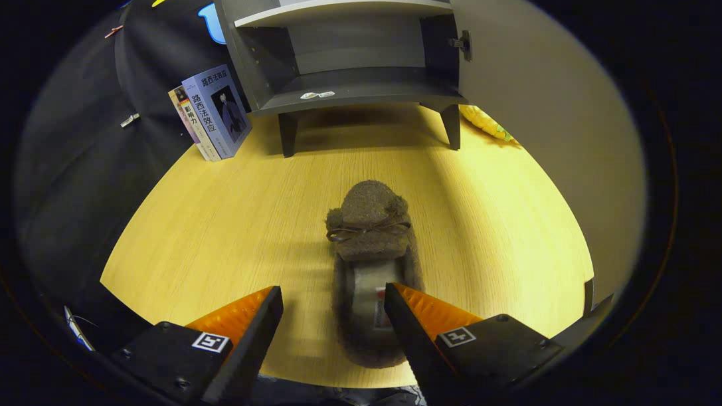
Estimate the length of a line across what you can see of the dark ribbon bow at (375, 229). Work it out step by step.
Real span ~ 7.8 cm
Edges: (326, 236), (410, 225)
Span in the image = sqrt((410 - 326)**2 + (236 - 225)**2) = 85 px
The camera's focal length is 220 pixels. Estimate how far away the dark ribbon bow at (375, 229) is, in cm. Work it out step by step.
Depth = focal length * real span / span in the image = 220 * 7.8 / 85 = 20.2 cm
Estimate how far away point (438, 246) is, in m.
0.23
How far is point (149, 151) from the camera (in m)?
0.66
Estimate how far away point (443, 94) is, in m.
0.27
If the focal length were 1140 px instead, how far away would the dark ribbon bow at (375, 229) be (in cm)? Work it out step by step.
Depth = focal length * real span / span in the image = 1140 * 7.8 / 85 = 104.6 cm
